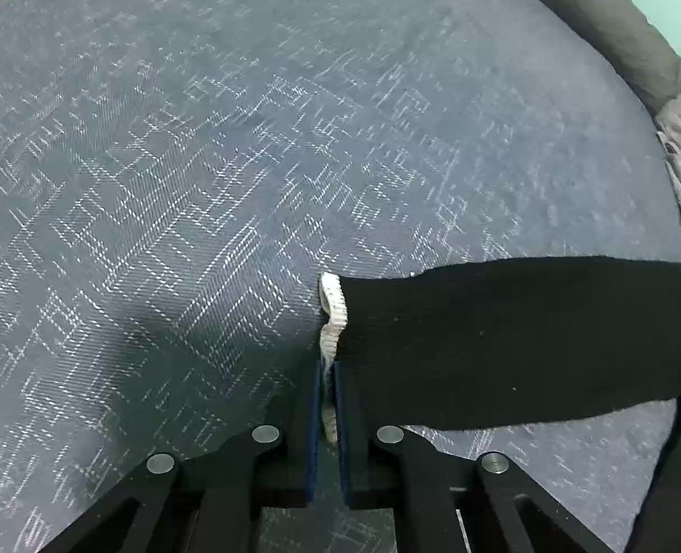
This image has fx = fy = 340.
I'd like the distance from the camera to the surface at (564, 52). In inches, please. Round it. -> The surface at (564, 52) sits about 14 inches away.
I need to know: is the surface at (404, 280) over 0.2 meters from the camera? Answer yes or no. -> no
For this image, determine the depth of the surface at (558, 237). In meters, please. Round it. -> Estimated at 0.20 meters.
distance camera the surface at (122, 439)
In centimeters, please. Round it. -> I'd estimate 10 centimeters.
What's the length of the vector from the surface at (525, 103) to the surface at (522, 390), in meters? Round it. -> Just about 0.24 meters.
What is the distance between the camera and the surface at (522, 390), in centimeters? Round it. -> Somewhere near 14 centimeters.
